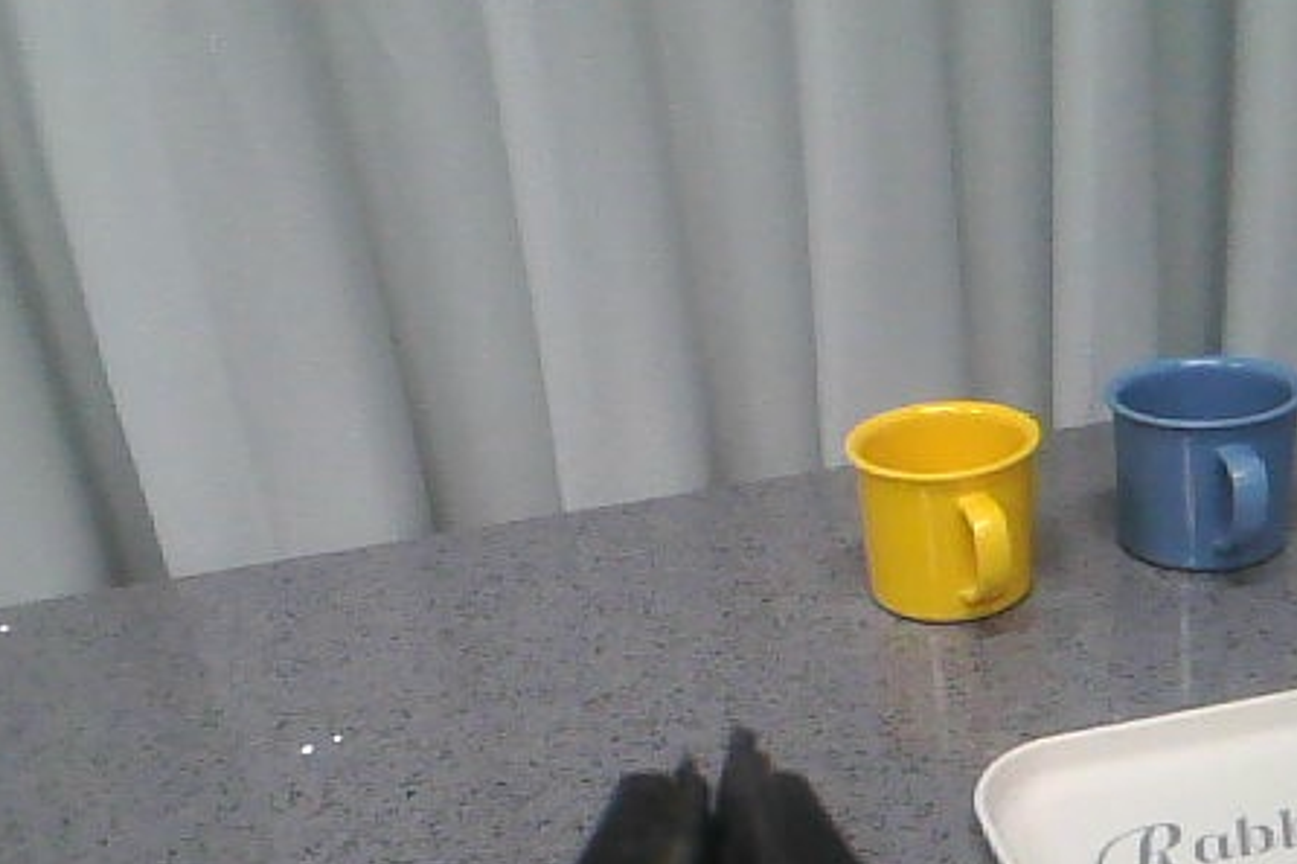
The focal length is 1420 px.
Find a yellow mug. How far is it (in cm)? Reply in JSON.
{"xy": [920, 557], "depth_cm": 56.4}
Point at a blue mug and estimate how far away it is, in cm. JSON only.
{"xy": [1202, 423], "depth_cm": 55.1}
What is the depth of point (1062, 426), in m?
0.747
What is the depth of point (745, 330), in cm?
71.7
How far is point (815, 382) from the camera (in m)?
0.727
